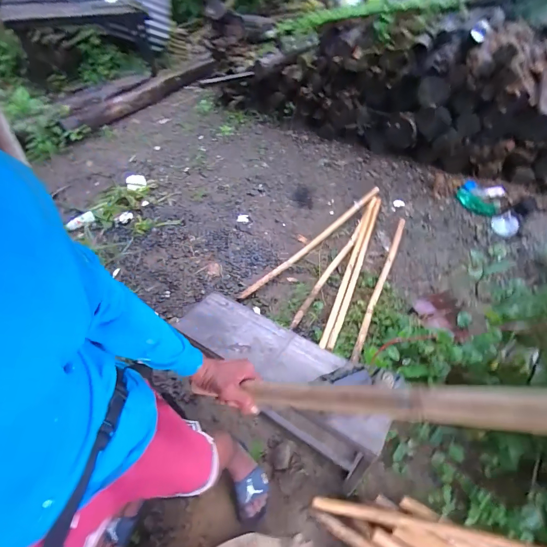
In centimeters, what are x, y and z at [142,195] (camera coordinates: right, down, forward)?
(-89.4, -53.0, 221.7)

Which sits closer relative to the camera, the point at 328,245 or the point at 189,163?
the point at 328,245

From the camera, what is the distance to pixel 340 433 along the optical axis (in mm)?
813

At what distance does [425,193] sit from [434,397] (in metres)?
2.063

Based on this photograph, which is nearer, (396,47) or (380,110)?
(396,47)

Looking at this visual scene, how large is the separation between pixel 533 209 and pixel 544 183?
17.15 inches

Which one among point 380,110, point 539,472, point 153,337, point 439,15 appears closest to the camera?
point 153,337

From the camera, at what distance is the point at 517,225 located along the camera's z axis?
178.0cm

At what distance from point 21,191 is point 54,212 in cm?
2.2

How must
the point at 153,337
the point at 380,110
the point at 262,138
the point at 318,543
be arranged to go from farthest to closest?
the point at 262,138, the point at 380,110, the point at 318,543, the point at 153,337

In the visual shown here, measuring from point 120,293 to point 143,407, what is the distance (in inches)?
7.69

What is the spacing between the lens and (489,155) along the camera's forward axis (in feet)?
6.705

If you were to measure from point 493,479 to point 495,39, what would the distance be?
1.999 meters

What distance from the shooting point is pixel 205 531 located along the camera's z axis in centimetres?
102.6

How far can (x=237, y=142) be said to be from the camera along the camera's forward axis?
2707mm

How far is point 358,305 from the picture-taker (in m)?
1.593

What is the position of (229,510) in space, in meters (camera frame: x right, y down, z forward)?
(-0.142, 0.769, 1.053)

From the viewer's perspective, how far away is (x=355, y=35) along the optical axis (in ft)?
7.029

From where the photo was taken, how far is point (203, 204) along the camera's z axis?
7.349 ft

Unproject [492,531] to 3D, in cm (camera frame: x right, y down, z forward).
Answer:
(64.3, 75.6, 95.2)

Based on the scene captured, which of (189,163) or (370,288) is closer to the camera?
(370,288)

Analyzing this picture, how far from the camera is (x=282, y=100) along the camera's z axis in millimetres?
2646

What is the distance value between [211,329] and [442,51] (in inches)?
76.40
